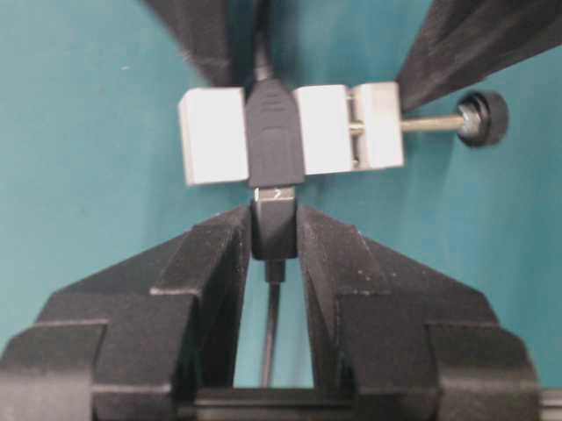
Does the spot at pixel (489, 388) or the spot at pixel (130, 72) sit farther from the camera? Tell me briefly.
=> The spot at pixel (130, 72) is the farther one.
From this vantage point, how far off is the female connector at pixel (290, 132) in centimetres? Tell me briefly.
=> 16.4 centimeters from the camera.
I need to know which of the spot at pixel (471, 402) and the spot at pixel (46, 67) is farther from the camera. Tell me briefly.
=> That would be the spot at pixel (46, 67).
